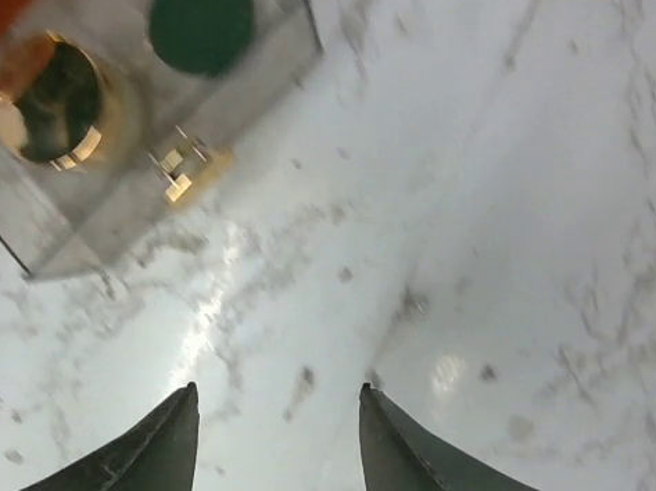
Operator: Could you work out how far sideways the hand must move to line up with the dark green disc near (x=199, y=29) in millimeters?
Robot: left 37mm
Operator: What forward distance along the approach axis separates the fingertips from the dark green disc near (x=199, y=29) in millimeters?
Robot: 187mm
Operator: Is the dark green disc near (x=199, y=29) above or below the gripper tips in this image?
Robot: above
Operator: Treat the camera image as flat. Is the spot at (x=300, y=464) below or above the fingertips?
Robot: below
